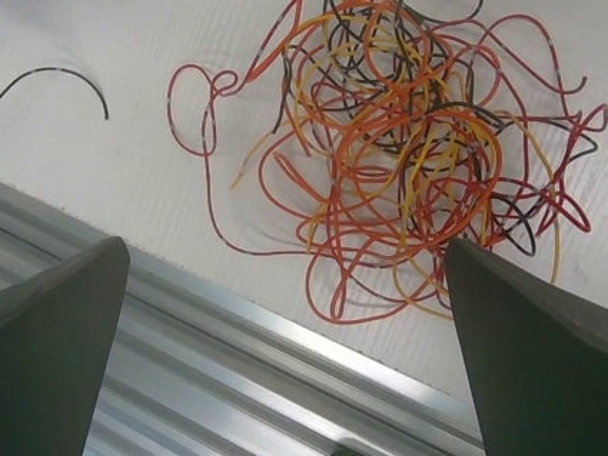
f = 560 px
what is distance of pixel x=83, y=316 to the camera 11.9 cm.
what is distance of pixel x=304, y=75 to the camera 27.4 cm.
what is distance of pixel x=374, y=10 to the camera 23.7 cm.
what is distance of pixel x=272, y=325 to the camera 30.0 cm.
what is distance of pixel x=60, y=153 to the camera 31.8 cm.
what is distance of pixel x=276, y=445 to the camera 30.8 cm.
